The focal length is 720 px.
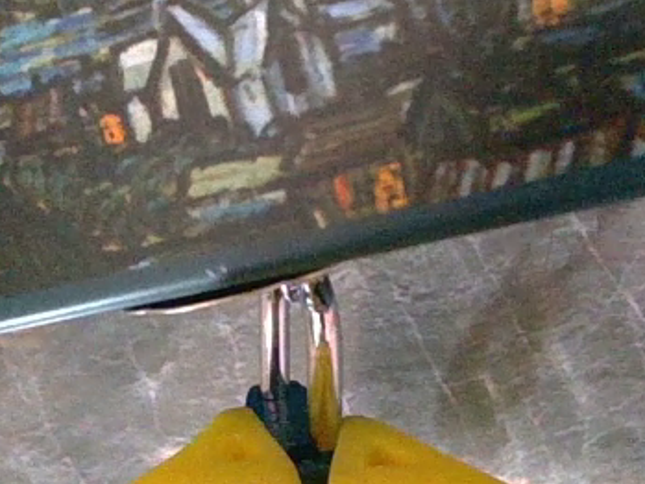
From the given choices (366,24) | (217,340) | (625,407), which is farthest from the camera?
(217,340)

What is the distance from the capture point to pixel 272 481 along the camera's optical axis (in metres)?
0.075

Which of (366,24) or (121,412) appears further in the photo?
(121,412)

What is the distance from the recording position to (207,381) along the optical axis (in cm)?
14.6

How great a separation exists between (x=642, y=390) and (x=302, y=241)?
8.8 centimetres

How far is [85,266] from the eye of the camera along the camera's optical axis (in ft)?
0.199

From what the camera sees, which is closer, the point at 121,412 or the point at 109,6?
the point at 109,6

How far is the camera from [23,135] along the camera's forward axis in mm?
59

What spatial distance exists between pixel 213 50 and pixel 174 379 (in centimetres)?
10.4

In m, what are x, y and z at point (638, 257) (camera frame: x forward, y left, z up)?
(0.119, -0.052, -0.003)

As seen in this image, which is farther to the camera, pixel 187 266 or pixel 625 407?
pixel 625 407

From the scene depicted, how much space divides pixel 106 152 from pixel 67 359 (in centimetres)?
10.9

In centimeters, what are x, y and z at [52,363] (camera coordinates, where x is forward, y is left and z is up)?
(15.7, 5.8, -2.6)

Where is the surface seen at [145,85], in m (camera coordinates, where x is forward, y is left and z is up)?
(0.056, 0.014, 0.012)

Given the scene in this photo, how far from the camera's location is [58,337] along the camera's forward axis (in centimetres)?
15.5

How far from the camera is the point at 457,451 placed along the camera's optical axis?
0.434 ft

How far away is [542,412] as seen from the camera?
127 mm

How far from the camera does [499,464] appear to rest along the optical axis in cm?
13.0

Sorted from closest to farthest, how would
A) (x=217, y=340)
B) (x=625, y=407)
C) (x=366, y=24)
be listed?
(x=366, y=24) < (x=625, y=407) < (x=217, y=340)

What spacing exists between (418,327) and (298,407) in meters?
0.045

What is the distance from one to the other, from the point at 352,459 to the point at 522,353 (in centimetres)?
5.5

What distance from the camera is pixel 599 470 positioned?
0.125 metres
